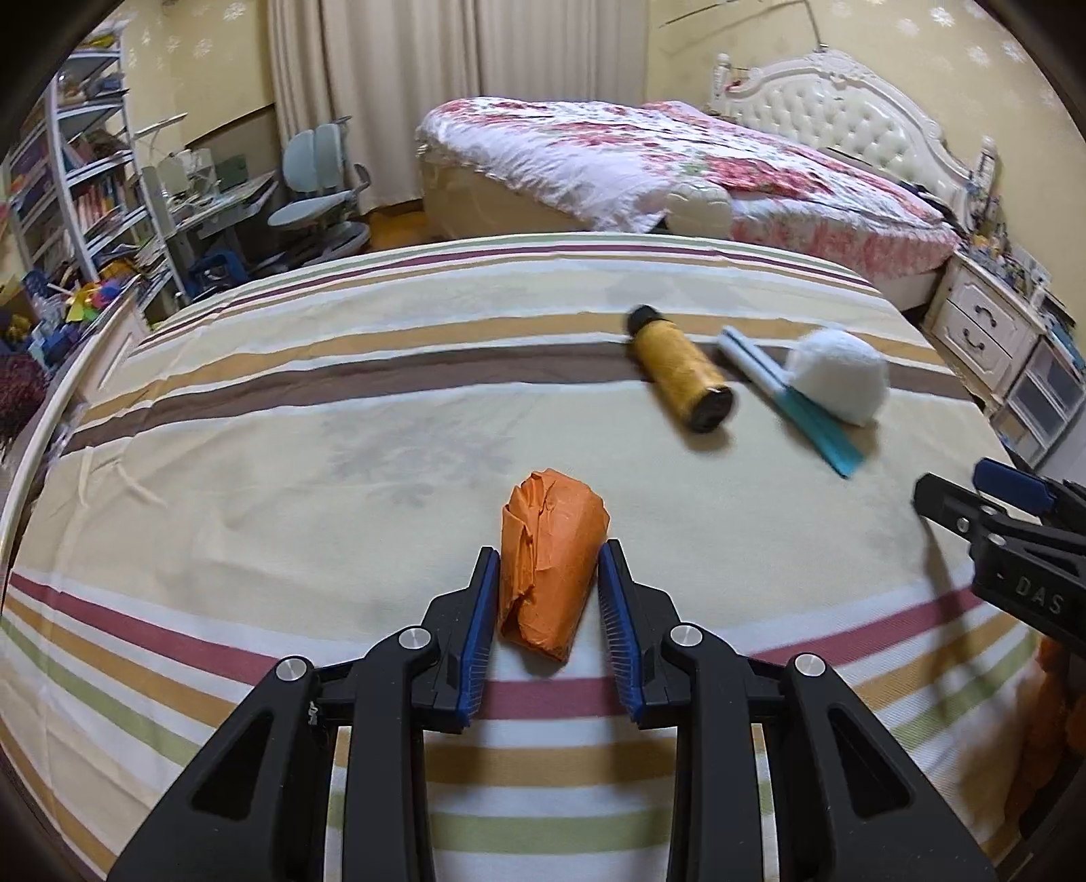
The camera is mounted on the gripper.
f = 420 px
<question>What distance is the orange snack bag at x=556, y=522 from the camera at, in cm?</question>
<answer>Approximately 11.4 cm</answer>
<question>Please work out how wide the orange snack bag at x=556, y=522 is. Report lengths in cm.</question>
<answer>Approximately 2.7 cm</answer>
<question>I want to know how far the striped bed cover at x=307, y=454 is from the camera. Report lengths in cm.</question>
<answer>Approximately 15.8 cm</answer>
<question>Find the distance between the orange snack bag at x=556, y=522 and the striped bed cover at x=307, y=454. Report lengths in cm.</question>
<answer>Approximately 11.6 cm</answer>
